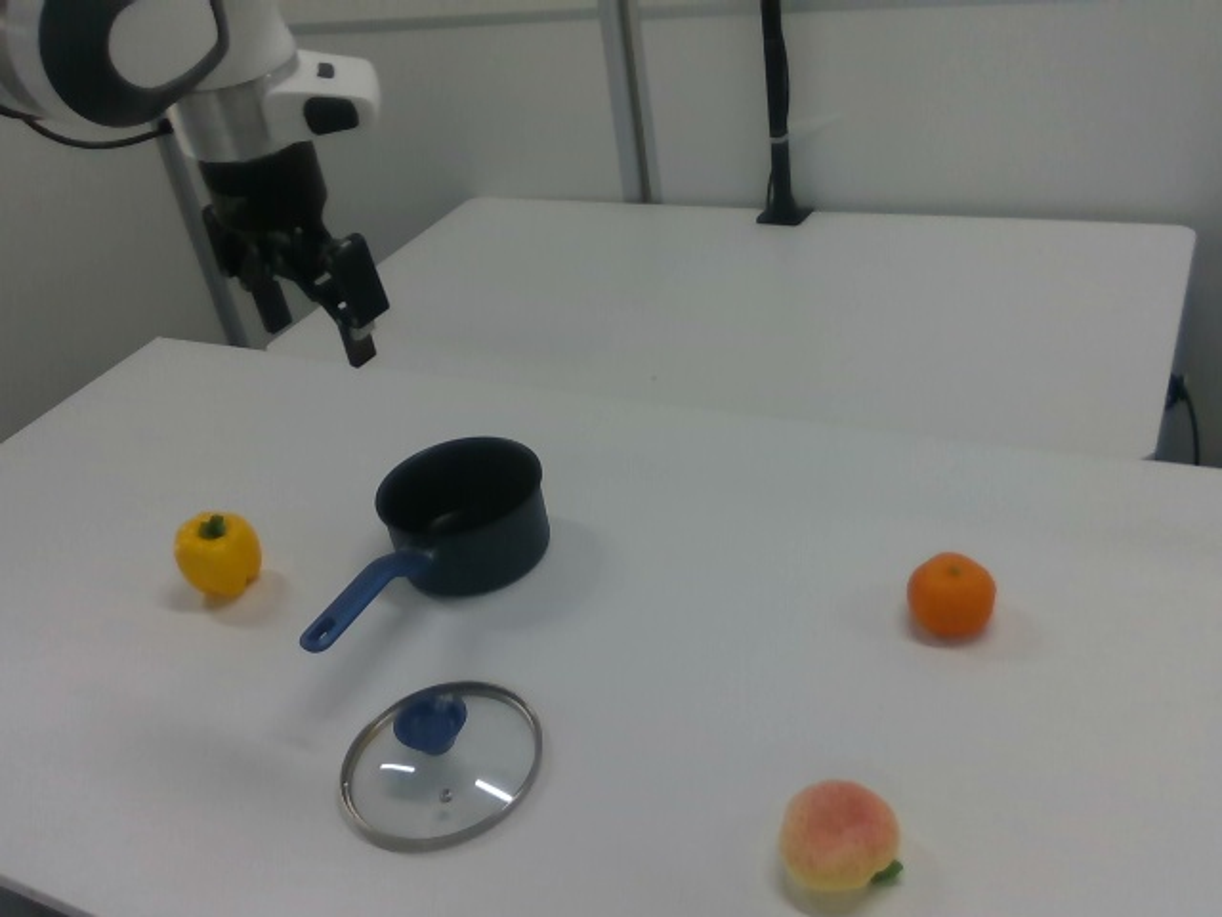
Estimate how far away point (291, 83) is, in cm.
71.3
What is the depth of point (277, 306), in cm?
88.0
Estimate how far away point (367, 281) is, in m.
0.788
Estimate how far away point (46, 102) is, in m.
0.615
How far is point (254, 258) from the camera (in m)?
0.811
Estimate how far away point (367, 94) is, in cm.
72.7
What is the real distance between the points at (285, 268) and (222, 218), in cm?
5.2
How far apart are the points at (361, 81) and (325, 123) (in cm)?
3.6
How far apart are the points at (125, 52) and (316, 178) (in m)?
0.179
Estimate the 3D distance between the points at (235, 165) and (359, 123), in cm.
9.1
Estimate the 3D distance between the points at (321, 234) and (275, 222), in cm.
3.6
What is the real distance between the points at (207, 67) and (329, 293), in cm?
18.2
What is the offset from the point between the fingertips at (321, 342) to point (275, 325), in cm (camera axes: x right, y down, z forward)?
-3.9, -1.5, 1.6
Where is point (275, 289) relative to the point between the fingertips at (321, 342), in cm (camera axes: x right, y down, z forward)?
-3.6, -4.1, 0.5
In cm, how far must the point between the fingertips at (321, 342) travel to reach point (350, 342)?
5.5
